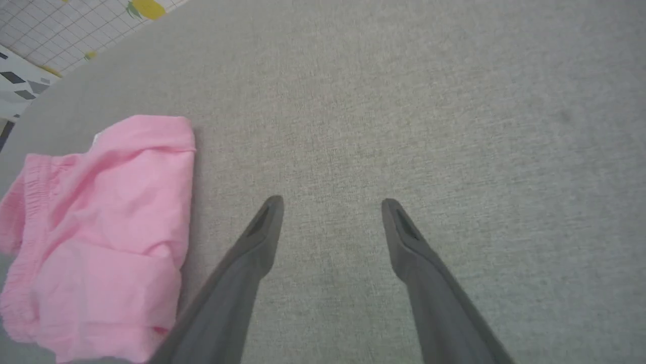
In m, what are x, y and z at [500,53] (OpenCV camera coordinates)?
(0.107, -0.075, 0.143)

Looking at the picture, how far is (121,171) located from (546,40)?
288 millimetres

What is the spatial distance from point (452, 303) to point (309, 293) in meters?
0.094

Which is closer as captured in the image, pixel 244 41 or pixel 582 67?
pixel 582 67

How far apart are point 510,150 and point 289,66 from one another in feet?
0.527

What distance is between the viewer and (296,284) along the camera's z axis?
145 mm

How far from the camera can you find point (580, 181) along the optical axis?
11.4 cm

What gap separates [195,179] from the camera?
0.190 metres

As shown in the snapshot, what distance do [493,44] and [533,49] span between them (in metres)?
0.022

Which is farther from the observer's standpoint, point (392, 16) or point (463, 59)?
point (392, 16)

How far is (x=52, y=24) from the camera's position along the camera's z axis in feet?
2.310

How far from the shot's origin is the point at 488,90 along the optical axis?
13.9cm

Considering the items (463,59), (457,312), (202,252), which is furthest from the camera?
(202,252)

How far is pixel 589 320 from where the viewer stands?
0.323 feet

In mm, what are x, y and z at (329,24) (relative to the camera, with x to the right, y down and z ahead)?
(7, -126, 199)

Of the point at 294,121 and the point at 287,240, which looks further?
the point at 294,121

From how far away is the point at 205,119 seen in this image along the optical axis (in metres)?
0.207

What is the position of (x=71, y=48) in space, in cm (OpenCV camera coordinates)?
(-82.7, -43.8, 78.4)

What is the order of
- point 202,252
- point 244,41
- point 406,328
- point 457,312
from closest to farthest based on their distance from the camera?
point 457,312
point 406,328
point 202,252
point 244,41

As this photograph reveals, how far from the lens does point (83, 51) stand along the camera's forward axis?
800 mm

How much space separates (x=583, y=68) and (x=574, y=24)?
0.031 metres

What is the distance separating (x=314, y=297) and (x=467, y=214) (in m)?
0.093

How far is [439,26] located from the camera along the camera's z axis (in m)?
0.163
